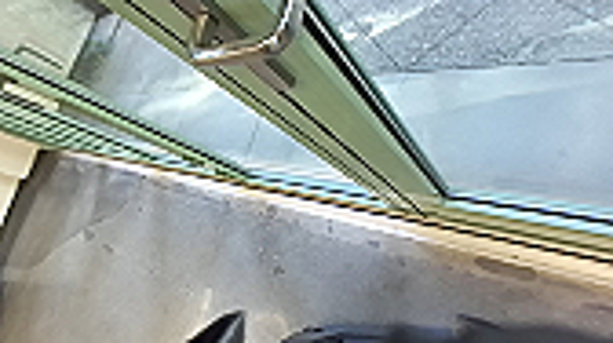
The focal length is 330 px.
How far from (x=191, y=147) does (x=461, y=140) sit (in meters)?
1.057

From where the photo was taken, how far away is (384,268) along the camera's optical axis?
1.198m

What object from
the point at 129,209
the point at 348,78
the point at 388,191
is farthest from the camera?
the point at 129,209

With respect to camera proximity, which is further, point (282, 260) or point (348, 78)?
point (282, 260)

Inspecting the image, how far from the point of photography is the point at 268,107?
0.568 metres

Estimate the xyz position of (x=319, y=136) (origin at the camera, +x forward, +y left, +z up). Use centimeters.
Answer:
(64.6, -2.7, 6.8)

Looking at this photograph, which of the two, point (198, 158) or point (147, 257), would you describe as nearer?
point (198, 158)

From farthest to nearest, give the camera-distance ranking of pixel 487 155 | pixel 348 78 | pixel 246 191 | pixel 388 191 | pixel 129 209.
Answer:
pixel 129 209 > pixel 246 191 > pixel 487 155 > pixel 388 191 > pixel 348 78

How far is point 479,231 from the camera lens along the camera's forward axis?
1.059 meters

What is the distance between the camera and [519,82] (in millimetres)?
1129

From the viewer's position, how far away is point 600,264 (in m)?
0.882

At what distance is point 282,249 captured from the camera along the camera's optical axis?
1.485m

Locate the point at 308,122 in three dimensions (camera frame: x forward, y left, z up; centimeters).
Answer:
(58.2, -0.5, 8.7)

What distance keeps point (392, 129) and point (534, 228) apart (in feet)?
1.687

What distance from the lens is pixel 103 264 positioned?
7.500 feet

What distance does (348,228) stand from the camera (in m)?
1.333

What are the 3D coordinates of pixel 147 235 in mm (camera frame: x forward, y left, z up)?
(2103, 1005, -408)

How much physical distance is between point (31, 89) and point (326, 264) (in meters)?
1.176

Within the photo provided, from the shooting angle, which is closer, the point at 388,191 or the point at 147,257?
the point at 388,191

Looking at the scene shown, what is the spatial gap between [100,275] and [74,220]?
0.758 meters

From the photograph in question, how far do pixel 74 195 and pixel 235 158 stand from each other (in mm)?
1940

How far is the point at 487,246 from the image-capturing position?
1.037 meters

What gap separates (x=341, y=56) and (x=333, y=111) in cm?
11.0
